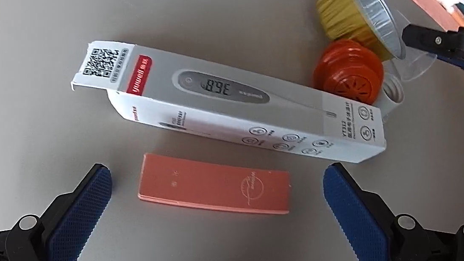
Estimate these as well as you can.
Operator: If the length of the white thermometer box at column 231, row 104 is found by multiplying the length of the flat pink card box at column 215, row 185 by some factor, would a factor smaller than 1 be wrong?
Robot: yes
Operator: Would placing the white thermometer box at column 231, row 104 require less free space than placing the flat pink card box at column 215, row 185?
Robot: no
Operator: Would tapping the orange lid at column 347, row 72 from the right move it closer to the middle of the image?
Robot: yes
